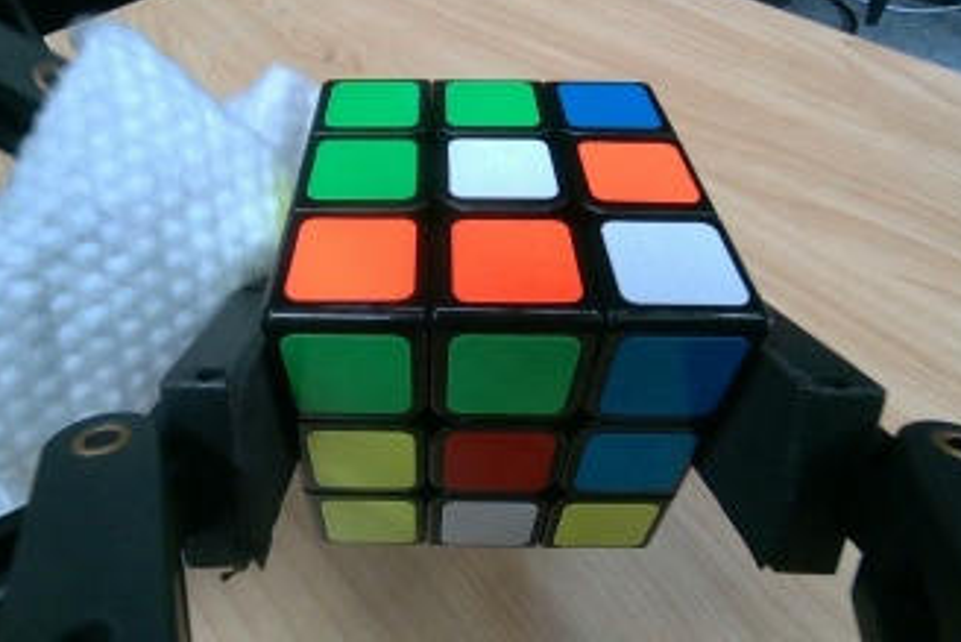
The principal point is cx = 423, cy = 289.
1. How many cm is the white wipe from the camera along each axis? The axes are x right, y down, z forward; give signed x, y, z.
(-4.0, -0.8, 8.6)
